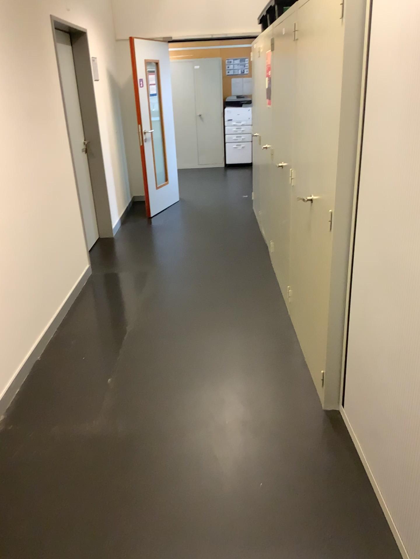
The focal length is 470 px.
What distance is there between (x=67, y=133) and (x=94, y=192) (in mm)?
854

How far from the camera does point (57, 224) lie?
3256 mm

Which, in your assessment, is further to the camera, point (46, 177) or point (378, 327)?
point (46, 177)

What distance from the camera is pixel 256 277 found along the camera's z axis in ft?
12.8

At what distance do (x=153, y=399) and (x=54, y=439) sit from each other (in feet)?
1.68

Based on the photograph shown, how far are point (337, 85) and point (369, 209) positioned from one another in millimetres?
536

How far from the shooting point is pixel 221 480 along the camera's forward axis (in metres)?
1.91

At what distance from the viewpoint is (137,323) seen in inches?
127

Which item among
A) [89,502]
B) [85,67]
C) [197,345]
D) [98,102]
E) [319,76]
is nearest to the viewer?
[89,502]

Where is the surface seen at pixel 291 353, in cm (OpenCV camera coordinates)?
(49, 48, 277)

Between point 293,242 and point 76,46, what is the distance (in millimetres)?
2988

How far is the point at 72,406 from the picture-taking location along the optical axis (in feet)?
7.89

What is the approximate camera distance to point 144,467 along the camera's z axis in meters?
1.99

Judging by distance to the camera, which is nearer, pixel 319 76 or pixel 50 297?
pixel 319 76

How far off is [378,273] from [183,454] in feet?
3.77

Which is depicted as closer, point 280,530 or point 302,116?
point 280,530

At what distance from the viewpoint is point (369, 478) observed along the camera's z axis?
5.98 feet

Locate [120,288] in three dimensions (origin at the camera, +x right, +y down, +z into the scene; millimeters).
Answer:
(-723, 121, 3791)

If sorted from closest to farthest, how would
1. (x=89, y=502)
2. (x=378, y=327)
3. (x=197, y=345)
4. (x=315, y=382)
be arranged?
(x=378, y=327) < (x=89, y=502) < (x=315, y=382) < (x=197, y=345)

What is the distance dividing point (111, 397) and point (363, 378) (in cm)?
131

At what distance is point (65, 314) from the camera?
337 centimetres

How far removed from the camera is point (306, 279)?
8.33ft

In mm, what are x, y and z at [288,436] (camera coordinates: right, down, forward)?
(364, 748, 2127)
